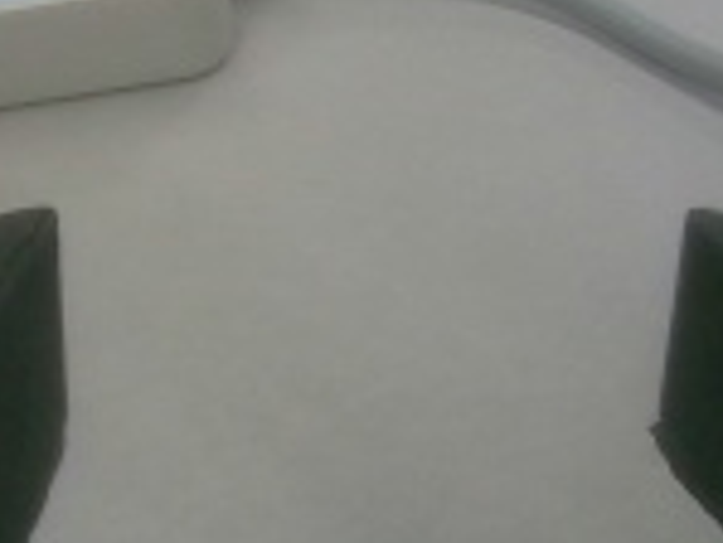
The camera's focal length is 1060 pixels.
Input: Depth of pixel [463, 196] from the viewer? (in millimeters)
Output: Approximately 222 millimeters.
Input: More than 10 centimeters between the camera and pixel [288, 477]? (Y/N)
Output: Y.
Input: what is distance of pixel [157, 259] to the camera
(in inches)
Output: Approximately 8.5 inches.
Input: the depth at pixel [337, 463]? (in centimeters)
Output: Approximately 18.5 centimeters.
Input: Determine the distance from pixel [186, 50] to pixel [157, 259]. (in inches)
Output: Approximately 2.1 inches.
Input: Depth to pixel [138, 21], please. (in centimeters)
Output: Approximately 22.8 centimeters.
